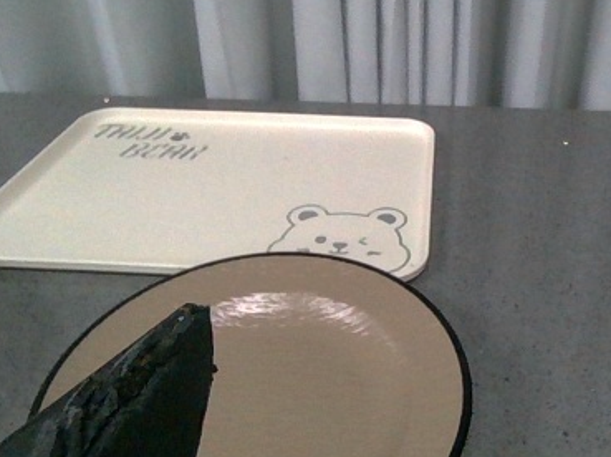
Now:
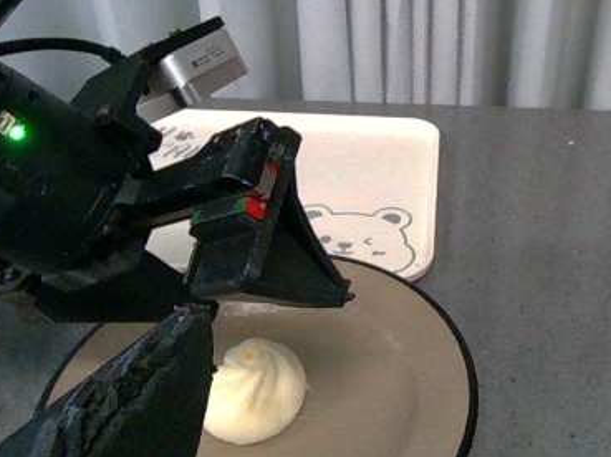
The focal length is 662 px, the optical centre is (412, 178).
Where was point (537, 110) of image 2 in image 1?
[531, 110]
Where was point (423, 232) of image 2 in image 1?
[417, 232]
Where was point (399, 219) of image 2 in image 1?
[394, 219]
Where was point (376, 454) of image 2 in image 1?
[371, 453]
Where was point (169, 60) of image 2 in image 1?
moved
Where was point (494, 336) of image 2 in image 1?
[488, 336]
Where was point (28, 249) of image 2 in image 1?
moved
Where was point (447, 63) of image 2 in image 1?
[443, 64]
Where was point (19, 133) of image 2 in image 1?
moved
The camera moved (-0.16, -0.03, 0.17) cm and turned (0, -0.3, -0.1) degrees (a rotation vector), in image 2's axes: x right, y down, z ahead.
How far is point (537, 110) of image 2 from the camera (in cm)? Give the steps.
Same point in image 1: (531, 110)
Lens distortion: small
Without the rotation = (531, 110) rotated by (0, 0.3, 0.1) degrees = (535, 110)
Shift in x = 535 − 537 = -2 px, too small to triangulate
Depth by eye ≈ 75.3 cm
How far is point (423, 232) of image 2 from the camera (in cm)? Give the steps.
Same point in image 1: (417, 232)
Lens distortion: small
Without the rotation = (417, 232) rotated by (0, 0.3, 0.1) degrees = (420, 232)
Shift in x = 420 − 423 = -3 px, too small to triangulate
Depth by eye ≈ 53.0 cm
